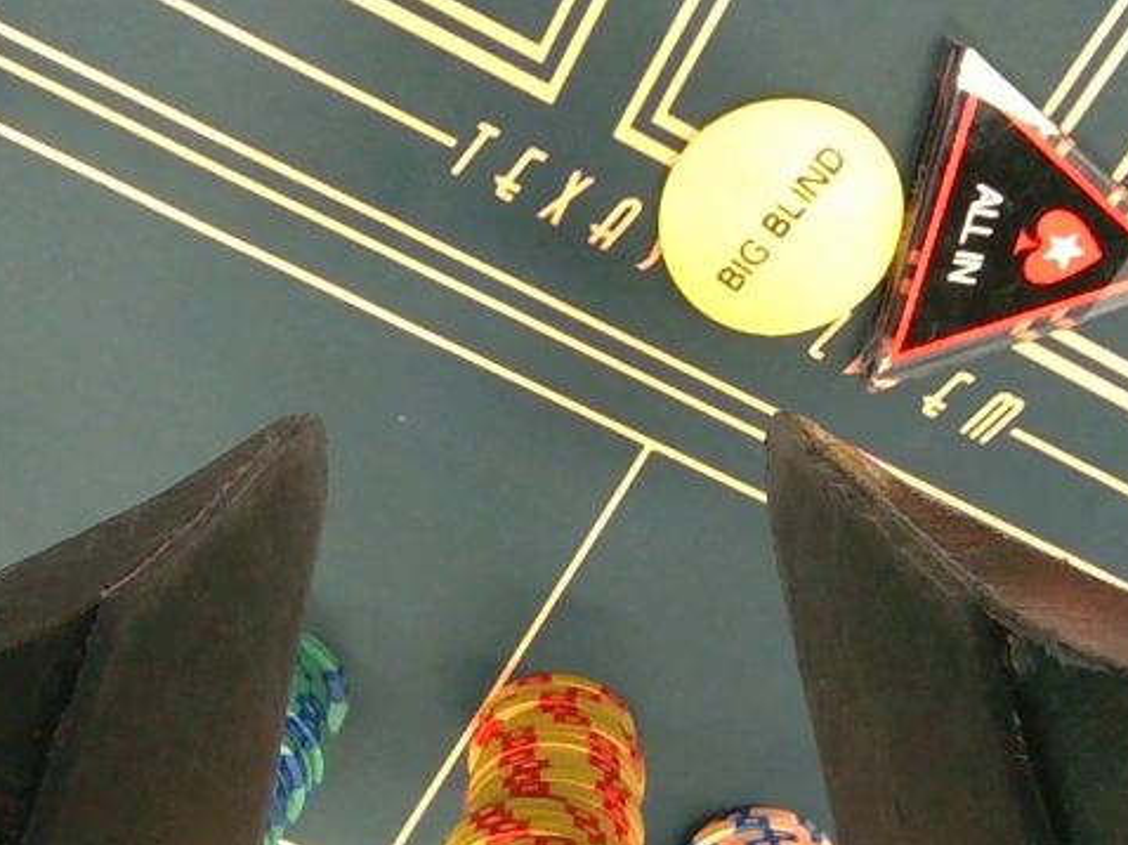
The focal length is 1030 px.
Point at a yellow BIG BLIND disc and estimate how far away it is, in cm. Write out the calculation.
Pixel: (779, 215)
Edge pixels: (657, 217), (902, 217)
Size in pixels = 902 - 657 = 245 px
Real size ≈ 4.8 cm
Distance from the camera = focal length · real size / size in pixels = 1030 · 4.8 / 245 = 20.2 cm
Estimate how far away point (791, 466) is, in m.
0.138
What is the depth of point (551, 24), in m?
0.195
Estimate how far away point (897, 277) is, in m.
0.206
